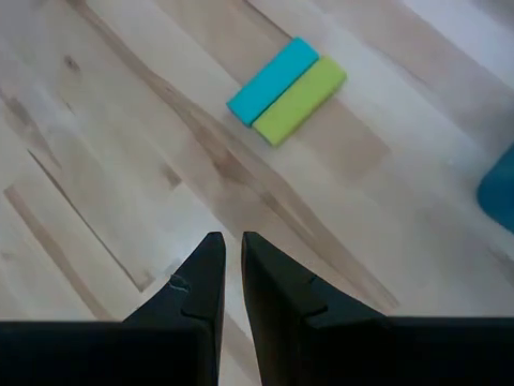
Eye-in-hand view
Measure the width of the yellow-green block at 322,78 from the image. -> 0.024 metres, roughly.
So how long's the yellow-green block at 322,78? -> I make the yellow-green block at 322,78 about 0.076 metres.
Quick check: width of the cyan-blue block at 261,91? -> About 0.024 metres across.
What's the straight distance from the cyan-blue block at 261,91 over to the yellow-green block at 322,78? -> ~0.046 metres
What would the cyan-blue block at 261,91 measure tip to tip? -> close to 0.076 metres
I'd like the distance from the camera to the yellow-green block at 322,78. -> Its depth is about 0.260 metres.
